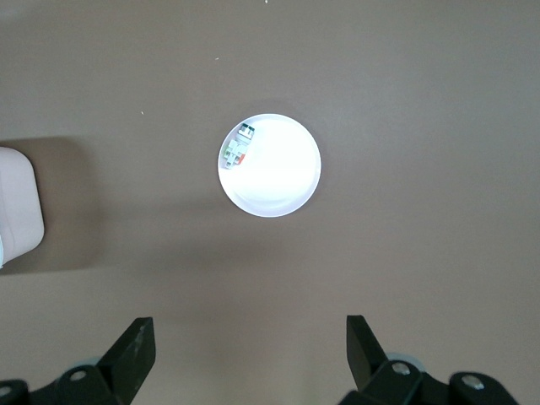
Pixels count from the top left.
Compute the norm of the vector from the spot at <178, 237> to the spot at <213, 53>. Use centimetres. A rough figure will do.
34
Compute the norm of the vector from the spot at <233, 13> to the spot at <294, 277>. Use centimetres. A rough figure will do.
49
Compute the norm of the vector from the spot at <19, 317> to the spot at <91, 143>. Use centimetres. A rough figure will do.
39
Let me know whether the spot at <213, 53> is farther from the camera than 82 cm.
no
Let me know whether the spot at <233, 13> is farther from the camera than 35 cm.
yes
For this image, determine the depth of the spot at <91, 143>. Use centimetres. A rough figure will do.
60
